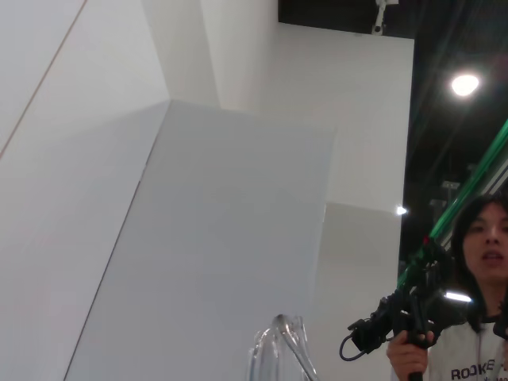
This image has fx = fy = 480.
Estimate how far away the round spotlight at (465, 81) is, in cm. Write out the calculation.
True size ≈ 17.5 cm
Edge pixels: (465, 73), (465, 97)
Size in the image = 97 - 73 = 24 px
Distance = focal length * true size / size in the image = 480 * 17.5 / 24 = 350.0 cm
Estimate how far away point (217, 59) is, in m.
1.555
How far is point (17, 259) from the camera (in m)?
0.651
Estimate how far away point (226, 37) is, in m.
1.642
